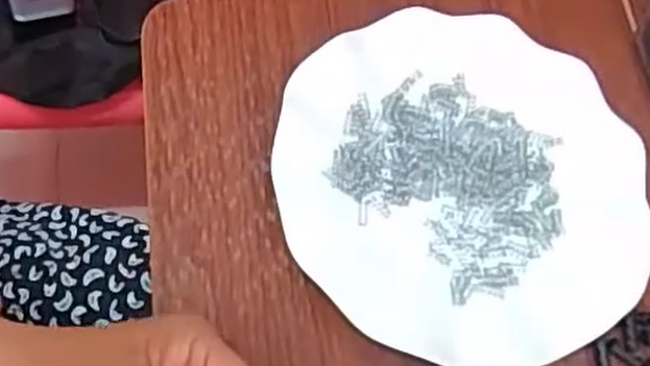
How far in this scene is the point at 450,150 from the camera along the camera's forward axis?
1.402 feet

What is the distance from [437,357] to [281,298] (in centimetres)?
7.9

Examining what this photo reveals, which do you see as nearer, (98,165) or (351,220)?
(351,220)

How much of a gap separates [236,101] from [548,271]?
182 millimetres

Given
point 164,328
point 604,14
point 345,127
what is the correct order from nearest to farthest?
1. point 164,328
2. point 345,127
3. point 604,14

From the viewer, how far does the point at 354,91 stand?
42.2cm

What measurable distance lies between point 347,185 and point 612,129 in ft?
0.463

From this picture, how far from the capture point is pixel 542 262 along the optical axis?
41.7cm

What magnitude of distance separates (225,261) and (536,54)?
0.666 feet

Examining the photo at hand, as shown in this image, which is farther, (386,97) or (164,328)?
(386,97)

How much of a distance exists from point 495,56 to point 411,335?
16.3 centimetres

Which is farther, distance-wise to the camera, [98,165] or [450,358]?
[98,165]

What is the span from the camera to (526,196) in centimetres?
42.5

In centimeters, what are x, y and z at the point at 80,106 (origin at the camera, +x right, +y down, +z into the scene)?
(-20.8, -6.5, 64.2)

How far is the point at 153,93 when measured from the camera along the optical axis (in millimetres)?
418

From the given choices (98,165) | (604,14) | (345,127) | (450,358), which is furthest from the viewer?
(98,165)

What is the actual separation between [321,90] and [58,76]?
0.298 metres

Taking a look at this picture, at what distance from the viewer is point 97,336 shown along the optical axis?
0.312m

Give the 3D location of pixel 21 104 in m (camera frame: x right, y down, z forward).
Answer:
(-0.258, -0.066, 0.635)

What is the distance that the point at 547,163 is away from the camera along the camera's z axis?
1.424 feet

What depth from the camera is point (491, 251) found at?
413 mm

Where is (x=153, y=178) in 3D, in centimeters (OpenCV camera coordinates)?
(-8.8, -0.2, 39.5)

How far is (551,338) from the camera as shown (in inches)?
15.36
